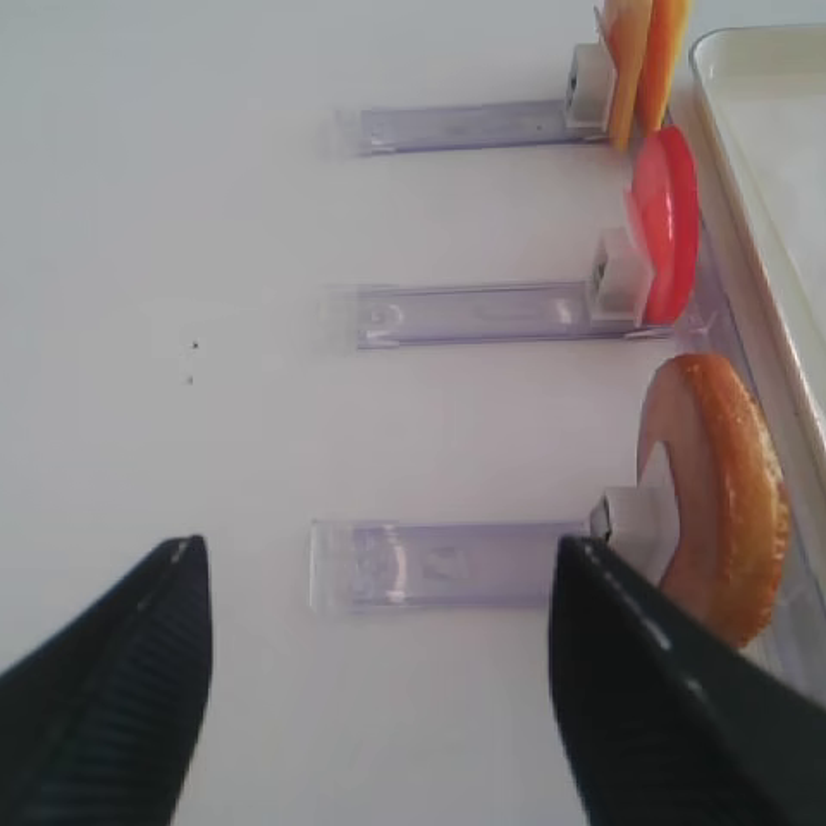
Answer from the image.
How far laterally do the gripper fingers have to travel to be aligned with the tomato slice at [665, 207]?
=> right: 11.7 centimetres
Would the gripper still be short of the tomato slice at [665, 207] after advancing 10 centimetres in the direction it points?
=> yes
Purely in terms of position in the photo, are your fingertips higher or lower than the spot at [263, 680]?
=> higher
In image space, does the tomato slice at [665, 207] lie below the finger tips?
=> no
